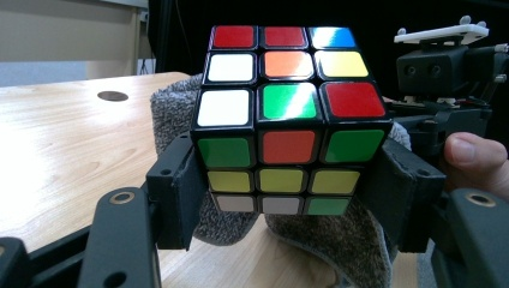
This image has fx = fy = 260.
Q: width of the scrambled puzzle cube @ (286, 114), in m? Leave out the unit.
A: 0.061
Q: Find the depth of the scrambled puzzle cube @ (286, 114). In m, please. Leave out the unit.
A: 0.080
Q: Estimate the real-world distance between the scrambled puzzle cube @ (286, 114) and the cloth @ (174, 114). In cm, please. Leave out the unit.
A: 10.1
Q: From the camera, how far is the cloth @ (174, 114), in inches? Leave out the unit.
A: 6.4
